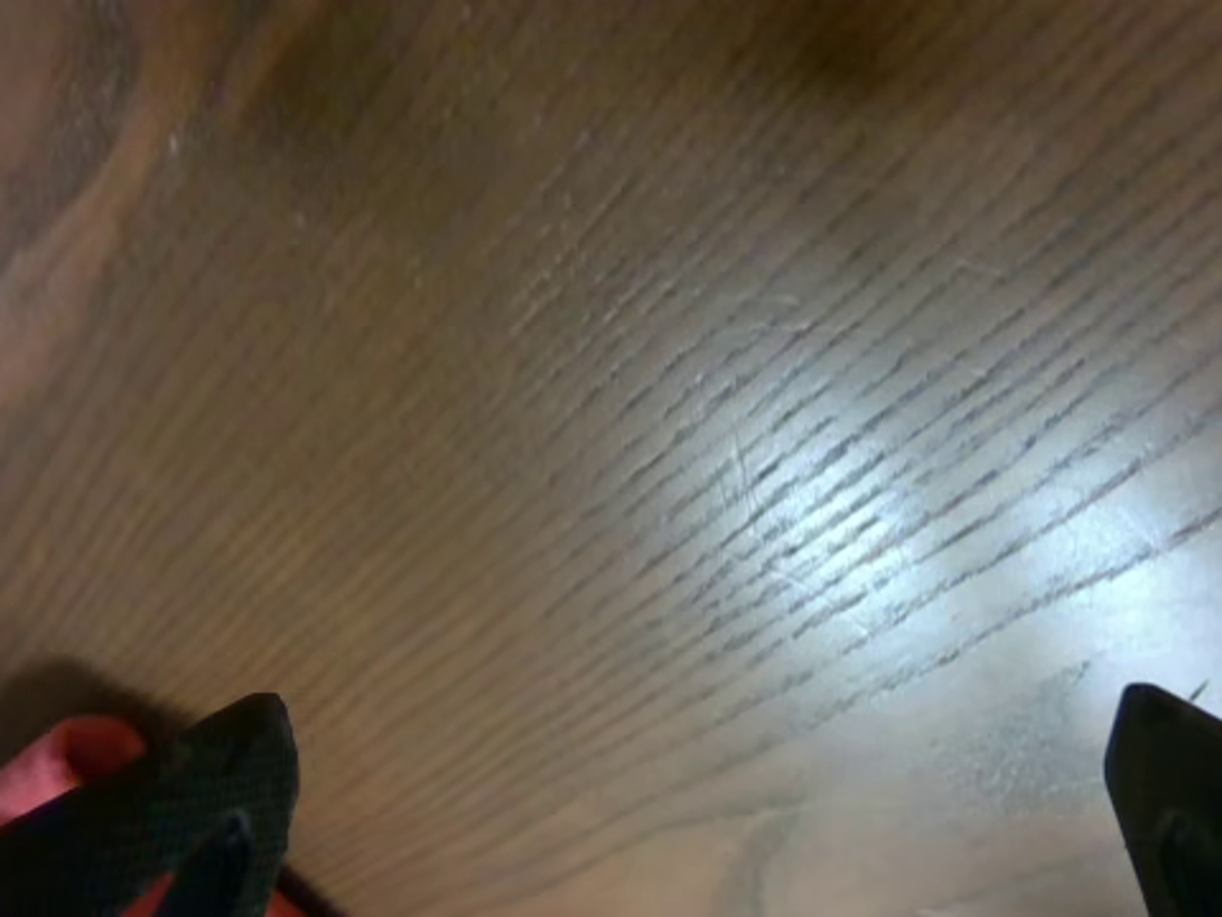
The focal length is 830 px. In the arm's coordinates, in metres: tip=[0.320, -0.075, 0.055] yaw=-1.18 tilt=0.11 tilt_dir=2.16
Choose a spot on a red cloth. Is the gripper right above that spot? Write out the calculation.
Red cloth: at (87, 747)
Going straight down, the gripper lands at: (735, 486)
Offset right in the image: about -0.164 m
Offset up in the image: about -0.086 m
Image right, in the arm's axes = (cos(yaw), sin(yaw)) = (cos(-1.18), sin(-1.18)) = (0.381, -0.925)
Image up, in the arm's axes = (-sin(yaw), cos(yaw)) = (0.925, 0.381)
Move = offset right * image right + offset up * image up = -0.164 * (0.381, -0.925) + (-0.086) * (0.925, 0.381) = (-0.142, 0.119) m
Goal = tip + move = (0.320, -0.075) + (-0.142, 0.119) = (0.178, 0.044) m
Distance to move = sqrt((-0.142)^2 + 0.119^2) = 0.185 m
Lined up (within 0.02 m)? 0.185 >= 0.02, so no
